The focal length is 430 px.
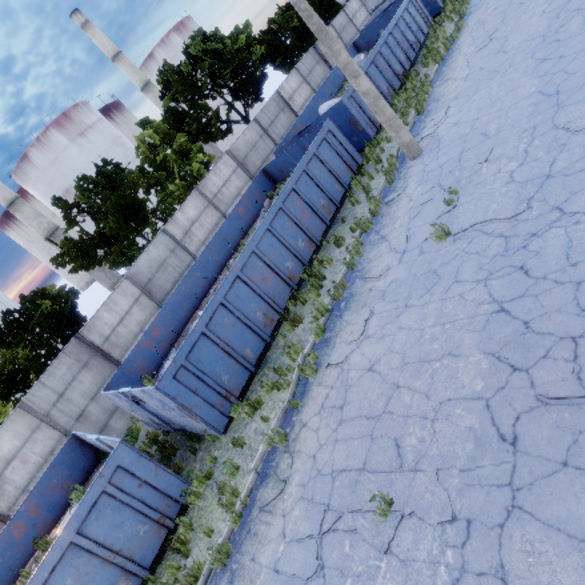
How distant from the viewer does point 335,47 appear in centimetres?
1220

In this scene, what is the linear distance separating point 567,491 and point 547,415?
0.97 meters

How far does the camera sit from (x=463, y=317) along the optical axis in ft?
25.6

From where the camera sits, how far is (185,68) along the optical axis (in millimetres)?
26360

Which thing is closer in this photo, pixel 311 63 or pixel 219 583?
pixel 219 583

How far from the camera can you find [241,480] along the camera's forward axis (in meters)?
9.07

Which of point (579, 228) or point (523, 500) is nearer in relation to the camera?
point (523, 500)

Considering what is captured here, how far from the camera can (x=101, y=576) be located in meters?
8.22

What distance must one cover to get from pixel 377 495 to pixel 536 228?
5486 millimetres

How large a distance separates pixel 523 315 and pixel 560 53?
8.98m

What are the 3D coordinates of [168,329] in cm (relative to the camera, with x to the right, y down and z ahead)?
(-437, 130, 1468)

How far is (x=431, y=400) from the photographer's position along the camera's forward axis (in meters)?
7.06

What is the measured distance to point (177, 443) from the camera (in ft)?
40.4

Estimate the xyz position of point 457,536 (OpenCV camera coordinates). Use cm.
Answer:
(201, 299, 540)

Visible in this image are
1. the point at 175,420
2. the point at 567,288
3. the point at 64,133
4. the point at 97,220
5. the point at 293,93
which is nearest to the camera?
the point at 567,288

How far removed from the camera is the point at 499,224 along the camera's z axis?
28.9ft

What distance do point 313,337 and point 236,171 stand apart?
45.4 ft

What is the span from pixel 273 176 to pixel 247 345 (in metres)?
10.2

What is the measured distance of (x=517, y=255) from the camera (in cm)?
789

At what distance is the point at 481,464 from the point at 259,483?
14.9 feet

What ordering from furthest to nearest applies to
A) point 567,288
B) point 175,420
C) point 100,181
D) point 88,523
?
point 100,181, point 175,420, point 88,523, point 567,288

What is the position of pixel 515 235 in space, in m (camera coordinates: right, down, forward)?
(4.15, -1.08, 8.29)

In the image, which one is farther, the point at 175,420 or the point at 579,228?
the point at 175,420
